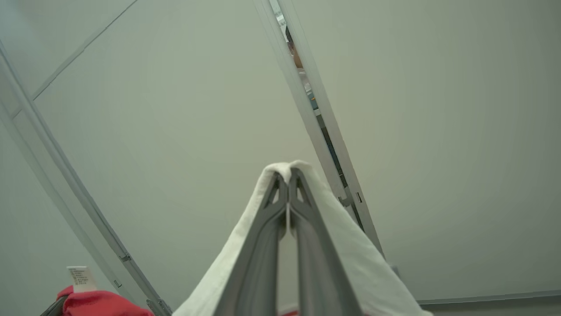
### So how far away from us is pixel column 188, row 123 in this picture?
0.702 m

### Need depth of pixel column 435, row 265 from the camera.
0.621 m

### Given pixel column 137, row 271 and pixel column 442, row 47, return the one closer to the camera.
Pixel column 442, row 47

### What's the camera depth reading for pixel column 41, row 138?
0.829 m

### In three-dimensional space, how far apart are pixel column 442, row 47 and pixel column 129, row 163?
1.024 m

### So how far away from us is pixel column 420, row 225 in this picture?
0.600 m

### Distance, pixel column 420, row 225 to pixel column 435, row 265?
0.145 m

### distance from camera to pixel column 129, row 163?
0.799 m

